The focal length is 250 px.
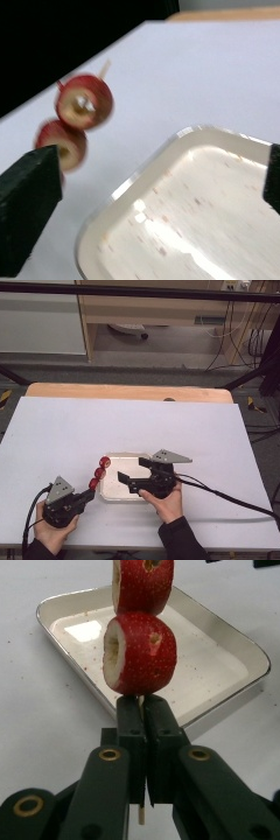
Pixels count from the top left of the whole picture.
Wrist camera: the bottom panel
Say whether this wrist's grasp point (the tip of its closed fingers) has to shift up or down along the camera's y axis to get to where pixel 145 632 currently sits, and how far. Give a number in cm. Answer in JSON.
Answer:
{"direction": "up", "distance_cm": 2.9}

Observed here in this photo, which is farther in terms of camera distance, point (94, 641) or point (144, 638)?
point (94, 641)

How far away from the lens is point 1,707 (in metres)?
0.145

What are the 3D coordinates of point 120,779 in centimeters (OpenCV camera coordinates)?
(-0.5, 1.9, 6.0)

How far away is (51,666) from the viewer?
176 millimetres

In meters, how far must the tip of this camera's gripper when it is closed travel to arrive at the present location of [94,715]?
0.053

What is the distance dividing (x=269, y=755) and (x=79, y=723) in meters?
0.124

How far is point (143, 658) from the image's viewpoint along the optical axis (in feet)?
0.276

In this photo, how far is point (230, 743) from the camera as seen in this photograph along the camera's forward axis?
0.565 ft

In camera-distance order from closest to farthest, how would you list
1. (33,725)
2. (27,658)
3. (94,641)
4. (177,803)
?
(177,803), (33,725), (27,658), (94,641)

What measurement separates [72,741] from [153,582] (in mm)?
95

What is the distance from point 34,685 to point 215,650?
15.9 cm

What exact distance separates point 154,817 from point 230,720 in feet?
0.302

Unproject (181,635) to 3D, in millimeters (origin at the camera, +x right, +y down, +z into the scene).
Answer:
(37, -60, 237)

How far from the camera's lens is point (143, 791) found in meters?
0.078

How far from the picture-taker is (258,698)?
8.24 inches

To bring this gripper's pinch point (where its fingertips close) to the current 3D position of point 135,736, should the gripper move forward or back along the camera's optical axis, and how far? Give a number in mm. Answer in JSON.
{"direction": "back", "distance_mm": 37}

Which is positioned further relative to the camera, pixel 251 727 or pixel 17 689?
pixel 251 727

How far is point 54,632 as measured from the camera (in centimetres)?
19.7

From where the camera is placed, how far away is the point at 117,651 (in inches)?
3.71

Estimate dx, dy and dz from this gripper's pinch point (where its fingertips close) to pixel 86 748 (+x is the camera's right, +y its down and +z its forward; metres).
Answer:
(-0.029, 0.021, 0.030)

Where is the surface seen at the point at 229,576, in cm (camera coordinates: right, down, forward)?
(12.5, -17.4, 37.1)

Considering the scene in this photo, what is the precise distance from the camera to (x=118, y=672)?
0.088 m

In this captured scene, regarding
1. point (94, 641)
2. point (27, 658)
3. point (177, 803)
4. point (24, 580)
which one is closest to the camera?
point (177, 803)

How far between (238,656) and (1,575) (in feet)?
0.790

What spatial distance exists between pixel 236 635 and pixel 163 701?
166 mm

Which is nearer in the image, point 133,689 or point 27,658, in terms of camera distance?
point 133,689
